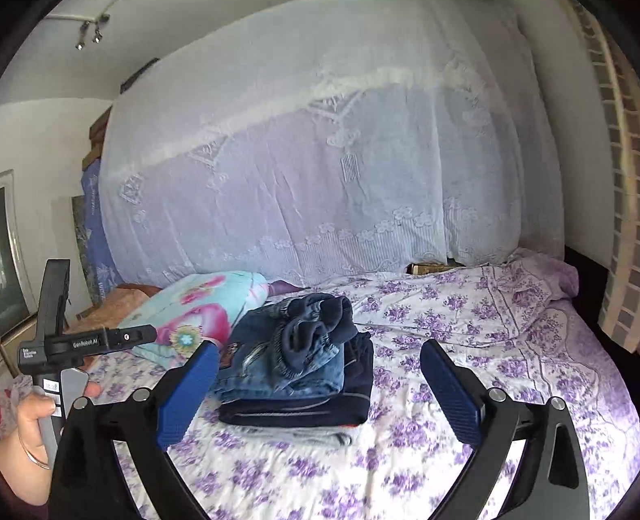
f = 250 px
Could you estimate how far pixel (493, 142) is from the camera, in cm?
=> 52.3cm
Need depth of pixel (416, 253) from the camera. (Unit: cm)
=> 66.4cm
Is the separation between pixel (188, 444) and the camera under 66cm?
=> yes
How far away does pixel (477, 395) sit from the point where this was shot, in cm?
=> 6.3cm
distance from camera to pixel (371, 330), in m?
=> 0.616m
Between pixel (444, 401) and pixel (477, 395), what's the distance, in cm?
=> 2.1cm
